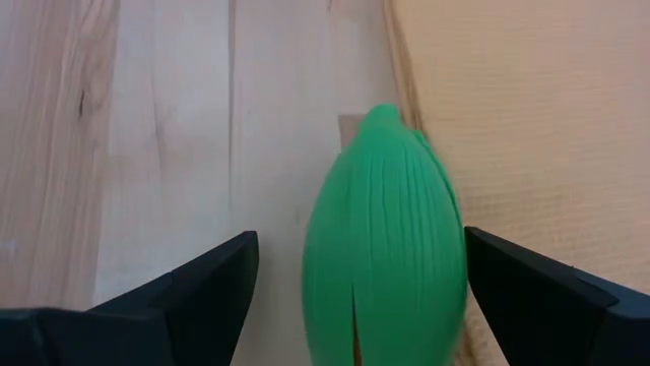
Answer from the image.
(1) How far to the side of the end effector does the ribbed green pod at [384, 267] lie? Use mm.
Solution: 4 millimeters to the right
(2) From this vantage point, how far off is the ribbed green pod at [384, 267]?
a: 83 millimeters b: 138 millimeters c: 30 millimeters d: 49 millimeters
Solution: a: 83 millimeters
